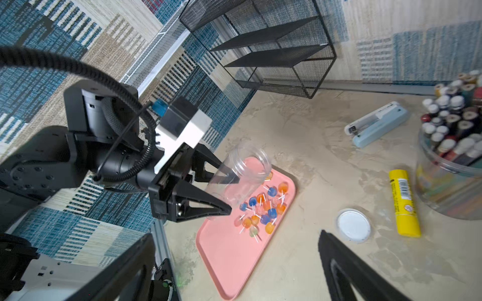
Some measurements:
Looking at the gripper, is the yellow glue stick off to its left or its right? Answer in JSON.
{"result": "right"}
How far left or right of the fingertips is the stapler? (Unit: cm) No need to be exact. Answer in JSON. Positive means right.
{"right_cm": 30}
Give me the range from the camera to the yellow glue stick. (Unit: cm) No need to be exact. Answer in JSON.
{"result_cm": 26}
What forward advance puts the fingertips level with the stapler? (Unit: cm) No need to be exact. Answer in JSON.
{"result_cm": 27}
